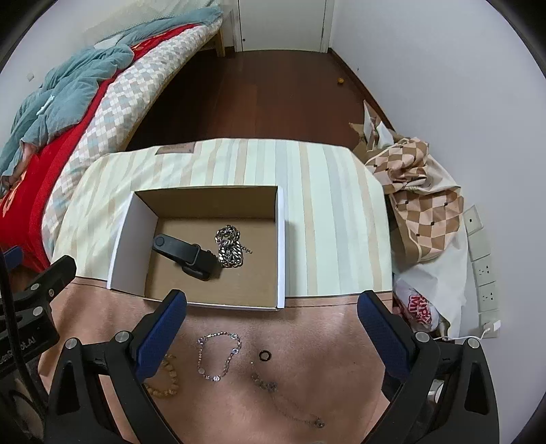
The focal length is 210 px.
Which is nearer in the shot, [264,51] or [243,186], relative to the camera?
[243,186]

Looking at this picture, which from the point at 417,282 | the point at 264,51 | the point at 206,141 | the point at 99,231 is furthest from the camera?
the point at 264,51

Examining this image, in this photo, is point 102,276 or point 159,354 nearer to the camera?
point 159,354

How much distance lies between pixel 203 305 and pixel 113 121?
0.554m

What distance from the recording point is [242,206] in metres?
0.241

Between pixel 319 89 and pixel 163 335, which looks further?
pixel 319 89

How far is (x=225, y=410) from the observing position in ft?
0.569

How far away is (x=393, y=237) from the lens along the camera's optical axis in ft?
1.993

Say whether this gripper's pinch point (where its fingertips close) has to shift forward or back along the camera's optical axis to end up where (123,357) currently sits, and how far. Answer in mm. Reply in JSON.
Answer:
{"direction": "back", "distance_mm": 78}

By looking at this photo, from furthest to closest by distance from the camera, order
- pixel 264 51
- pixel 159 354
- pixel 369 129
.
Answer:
1. pixel 264 51
2. pixel 369 129
3. pixel 159 354

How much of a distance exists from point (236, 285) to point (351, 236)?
0.155 m

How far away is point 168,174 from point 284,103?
105.0 cm

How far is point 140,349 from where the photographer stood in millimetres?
58

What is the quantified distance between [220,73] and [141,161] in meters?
1.481

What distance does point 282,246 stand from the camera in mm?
181

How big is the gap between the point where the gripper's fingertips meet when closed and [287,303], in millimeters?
109

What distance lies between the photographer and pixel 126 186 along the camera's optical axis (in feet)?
0.941

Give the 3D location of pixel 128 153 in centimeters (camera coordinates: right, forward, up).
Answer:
(-28.7, 32.7, 15.5)

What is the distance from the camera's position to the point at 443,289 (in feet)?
1.467

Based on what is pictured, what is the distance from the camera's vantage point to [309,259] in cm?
24.8

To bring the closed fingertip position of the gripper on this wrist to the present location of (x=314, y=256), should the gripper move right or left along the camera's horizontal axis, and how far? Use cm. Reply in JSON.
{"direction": "right", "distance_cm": 4.9}

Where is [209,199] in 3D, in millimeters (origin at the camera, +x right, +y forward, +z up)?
(-71, 227, 36)

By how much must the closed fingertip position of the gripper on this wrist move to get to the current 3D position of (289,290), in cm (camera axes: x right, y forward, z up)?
(1.9, 10.4, -3.0)

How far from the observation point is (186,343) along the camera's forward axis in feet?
0.676

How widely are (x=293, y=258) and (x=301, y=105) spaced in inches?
44.56

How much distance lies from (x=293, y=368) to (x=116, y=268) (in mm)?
220

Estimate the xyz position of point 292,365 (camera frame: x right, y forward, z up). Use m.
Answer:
(0.022, 0.199, -0.148)
